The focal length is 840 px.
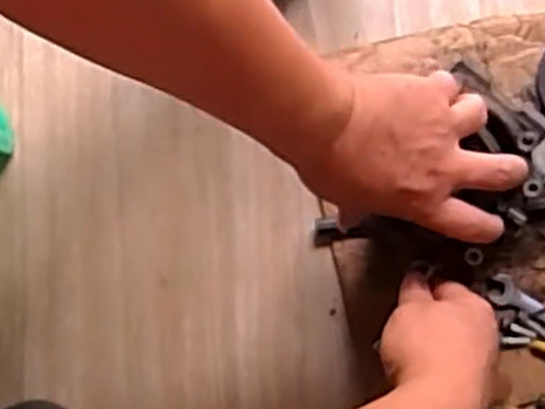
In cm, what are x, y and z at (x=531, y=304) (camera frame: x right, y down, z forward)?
(21.9, 8.4, 69.8)

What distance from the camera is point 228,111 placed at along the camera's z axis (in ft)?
1.411

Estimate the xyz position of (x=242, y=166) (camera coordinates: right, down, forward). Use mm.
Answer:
(-25, -33, 734)

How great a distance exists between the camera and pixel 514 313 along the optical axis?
693 millimetres

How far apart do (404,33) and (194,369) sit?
13.55 inches

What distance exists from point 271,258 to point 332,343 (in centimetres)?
8.9

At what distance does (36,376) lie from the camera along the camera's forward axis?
0.725 meters

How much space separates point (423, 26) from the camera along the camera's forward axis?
0.745 m

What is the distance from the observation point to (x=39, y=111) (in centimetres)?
75.8

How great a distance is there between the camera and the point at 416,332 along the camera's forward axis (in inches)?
19.12

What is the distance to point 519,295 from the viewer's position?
695 mm

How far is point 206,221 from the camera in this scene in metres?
0.736

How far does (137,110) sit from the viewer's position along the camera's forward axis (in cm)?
75.0

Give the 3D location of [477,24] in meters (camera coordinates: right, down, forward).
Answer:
(0.185, -0.163, 0.741)

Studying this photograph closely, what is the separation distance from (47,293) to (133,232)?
87mm

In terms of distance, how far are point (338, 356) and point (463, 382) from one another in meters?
0.264

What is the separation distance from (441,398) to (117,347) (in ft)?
1.205

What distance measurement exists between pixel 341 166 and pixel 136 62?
0.455 ft
